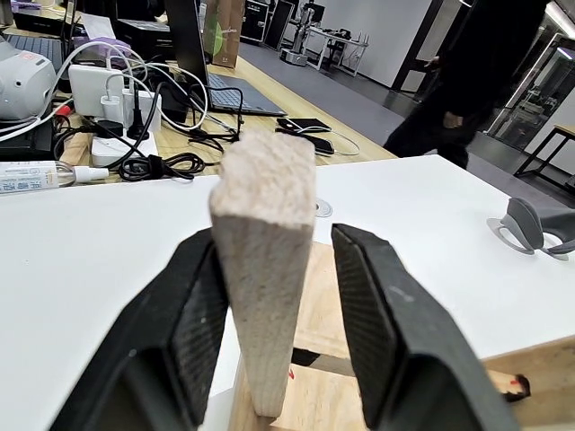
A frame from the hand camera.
- Need depth of the point at [345, 300] from the camera.
- 0.081 meters
- What's the distance to the point at [305, 179] from the camera position?
- 0.064 meters
- I'd like the distance from the camera to the point at [213, 347].
- 0.072 meters
- How far is the point at [377, 275] from me, looking through this camera?
- 0.065 meters
- What depth would a depth sensor at the camera report for the point at [23, 286]?
- 0.246 meters
